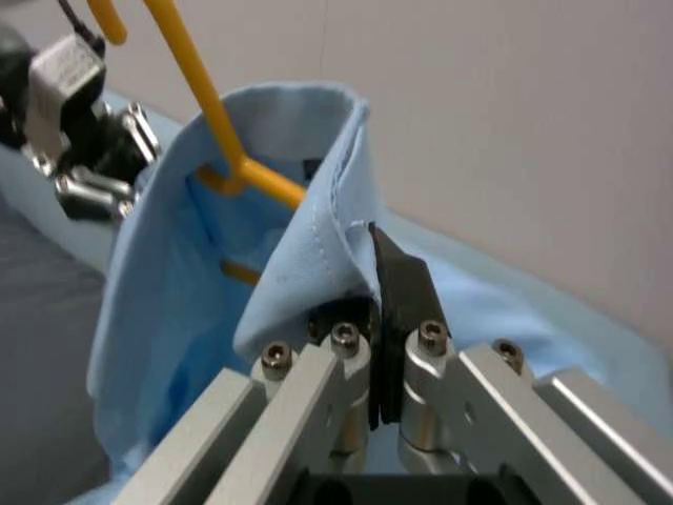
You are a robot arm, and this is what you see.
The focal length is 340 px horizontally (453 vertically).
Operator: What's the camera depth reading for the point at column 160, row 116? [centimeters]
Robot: 87.3
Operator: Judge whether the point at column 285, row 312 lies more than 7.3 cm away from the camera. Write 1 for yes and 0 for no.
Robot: 1
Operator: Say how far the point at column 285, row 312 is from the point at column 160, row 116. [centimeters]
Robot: 91.6
